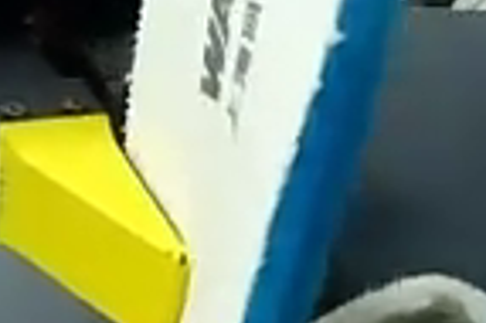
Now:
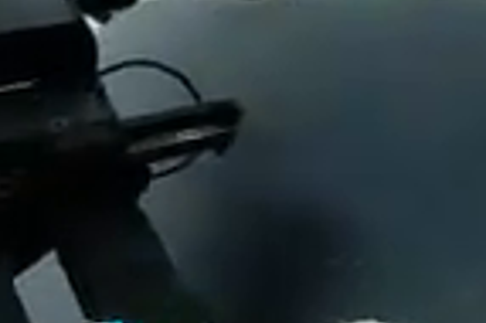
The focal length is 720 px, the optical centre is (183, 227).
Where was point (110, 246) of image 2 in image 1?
moved
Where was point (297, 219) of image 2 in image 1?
hidden
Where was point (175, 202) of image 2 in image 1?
hidden
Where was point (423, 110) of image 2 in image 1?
[425, 110]
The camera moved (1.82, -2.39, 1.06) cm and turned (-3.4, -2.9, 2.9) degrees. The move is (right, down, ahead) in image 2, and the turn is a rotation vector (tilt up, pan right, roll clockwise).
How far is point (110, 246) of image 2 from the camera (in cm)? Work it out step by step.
Same point in image 1: it moved, so can't triangulate
Estimated depth ≈ 16.5 cm
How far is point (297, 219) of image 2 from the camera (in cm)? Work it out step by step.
Same point in image 1: hidden, so can't triangulate
Estimated depth ≈ 26.1 cm
